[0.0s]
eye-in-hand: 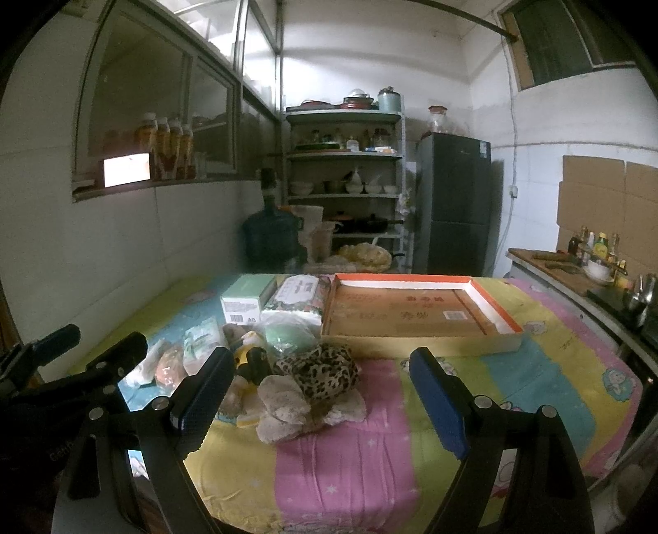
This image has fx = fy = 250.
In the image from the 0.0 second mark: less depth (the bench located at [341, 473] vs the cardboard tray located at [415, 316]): The bench
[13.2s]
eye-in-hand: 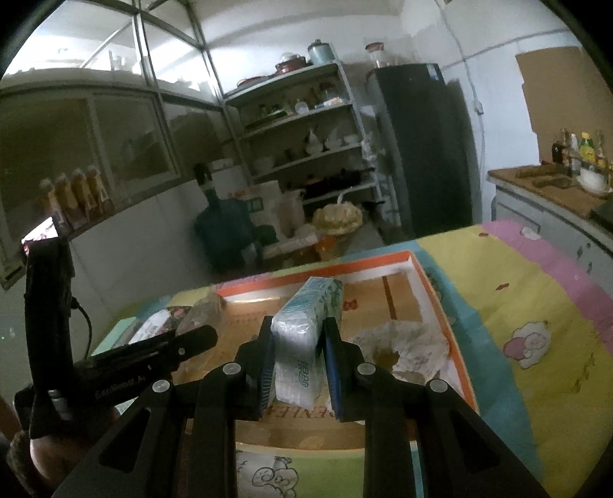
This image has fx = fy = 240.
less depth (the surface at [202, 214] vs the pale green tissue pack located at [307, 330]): The pale green tissue pack located at [307, 330]
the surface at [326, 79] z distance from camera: 166 cm
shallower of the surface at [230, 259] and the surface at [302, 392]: The surface at [302, 392]
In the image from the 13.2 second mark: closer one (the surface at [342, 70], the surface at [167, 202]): The surface at [167, 202]
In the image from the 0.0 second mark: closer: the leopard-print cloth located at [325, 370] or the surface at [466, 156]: The leopard-print cloth located at [325, 370]
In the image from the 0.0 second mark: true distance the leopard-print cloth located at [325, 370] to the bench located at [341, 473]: 10 cm
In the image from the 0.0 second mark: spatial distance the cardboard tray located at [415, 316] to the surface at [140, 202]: 64 cm
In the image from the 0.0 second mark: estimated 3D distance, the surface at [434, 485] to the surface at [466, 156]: 215 cm
